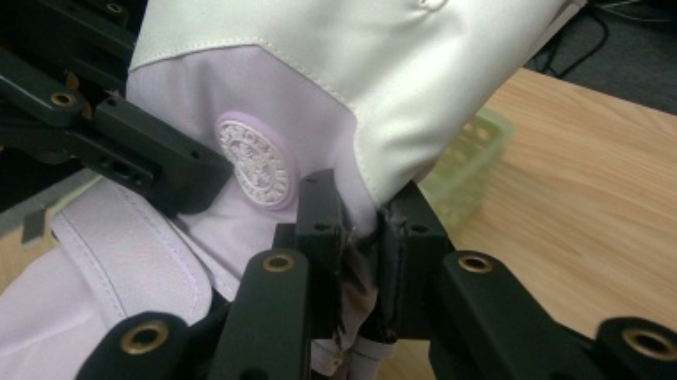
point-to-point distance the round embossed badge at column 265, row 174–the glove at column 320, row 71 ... 0.030 m
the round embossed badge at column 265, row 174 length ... 0.028 m
